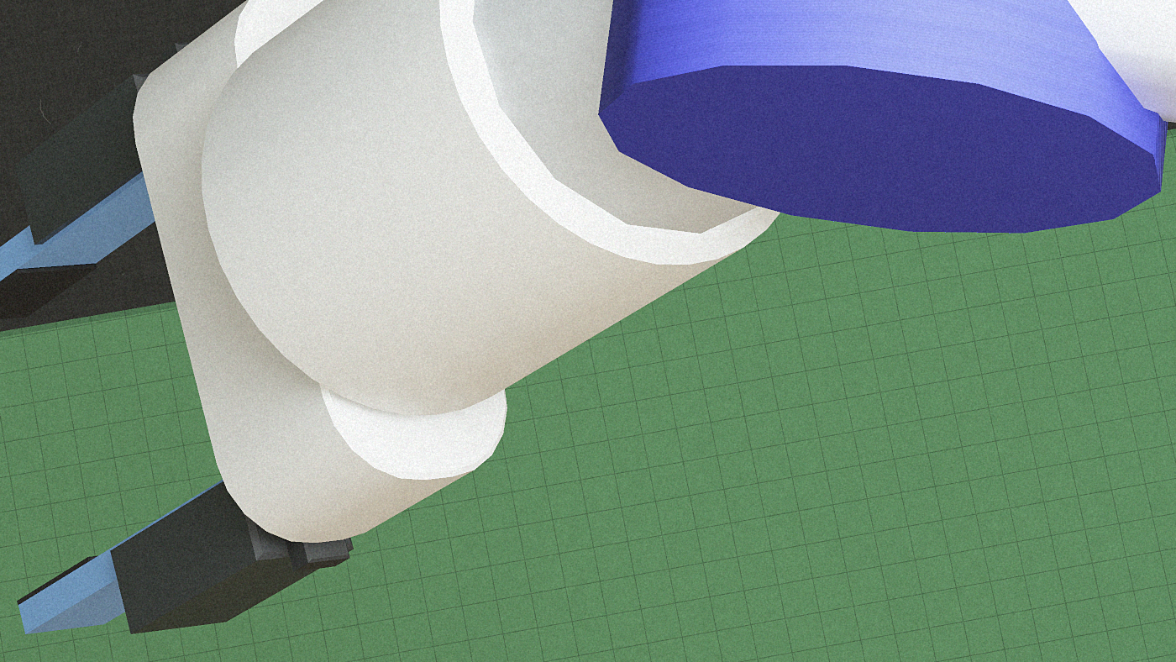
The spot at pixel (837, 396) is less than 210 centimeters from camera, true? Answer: yes
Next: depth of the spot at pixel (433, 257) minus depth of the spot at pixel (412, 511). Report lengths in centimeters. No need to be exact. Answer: -43
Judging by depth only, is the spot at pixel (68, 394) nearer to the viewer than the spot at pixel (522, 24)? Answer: no
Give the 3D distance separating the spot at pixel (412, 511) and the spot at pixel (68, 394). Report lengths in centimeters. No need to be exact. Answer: 9
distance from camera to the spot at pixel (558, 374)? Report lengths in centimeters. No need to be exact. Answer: 120
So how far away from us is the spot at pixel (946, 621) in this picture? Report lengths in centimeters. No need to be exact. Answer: 119
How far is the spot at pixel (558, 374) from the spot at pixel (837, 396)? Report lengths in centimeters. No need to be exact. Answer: 7
